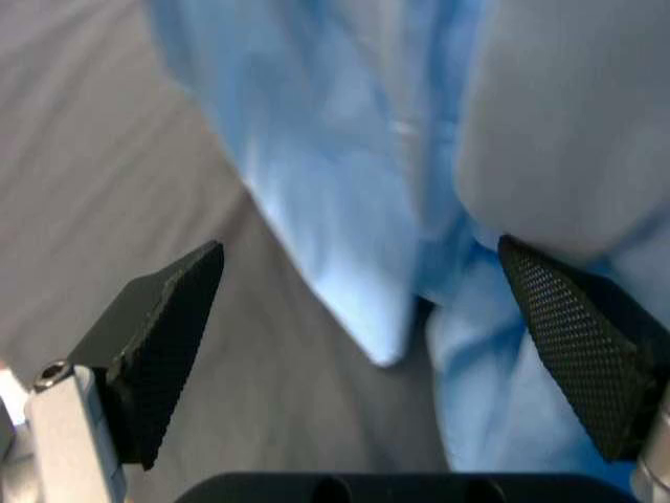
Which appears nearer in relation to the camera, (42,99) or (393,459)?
(393,459)

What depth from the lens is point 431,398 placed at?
24.5 cm

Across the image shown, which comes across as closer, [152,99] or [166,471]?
[166,471]

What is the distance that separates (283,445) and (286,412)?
0.055 feet

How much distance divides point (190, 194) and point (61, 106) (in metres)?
0.168

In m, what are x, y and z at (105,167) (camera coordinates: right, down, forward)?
(-0.211, -0.061, 0.314)

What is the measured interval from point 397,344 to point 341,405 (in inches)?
2.04

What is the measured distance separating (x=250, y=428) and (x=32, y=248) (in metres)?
0.225

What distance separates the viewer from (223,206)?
298 mm

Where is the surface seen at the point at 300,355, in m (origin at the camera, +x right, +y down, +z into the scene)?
(-0.023, 0.057, 0.256)

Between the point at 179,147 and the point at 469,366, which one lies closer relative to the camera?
the point at 469,366

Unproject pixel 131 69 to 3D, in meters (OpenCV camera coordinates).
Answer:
(-0.216, -0.150, 0.363)

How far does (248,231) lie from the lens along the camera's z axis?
29.1 centimetres

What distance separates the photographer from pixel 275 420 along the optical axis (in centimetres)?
24.0

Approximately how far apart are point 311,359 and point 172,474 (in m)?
0.109

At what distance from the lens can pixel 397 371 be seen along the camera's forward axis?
0.823 feet

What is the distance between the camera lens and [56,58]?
36.1cm

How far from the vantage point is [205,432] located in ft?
0.767

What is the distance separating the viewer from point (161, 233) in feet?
0.935

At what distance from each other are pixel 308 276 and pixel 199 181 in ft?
0.419

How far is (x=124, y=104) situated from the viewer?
1.130 ft
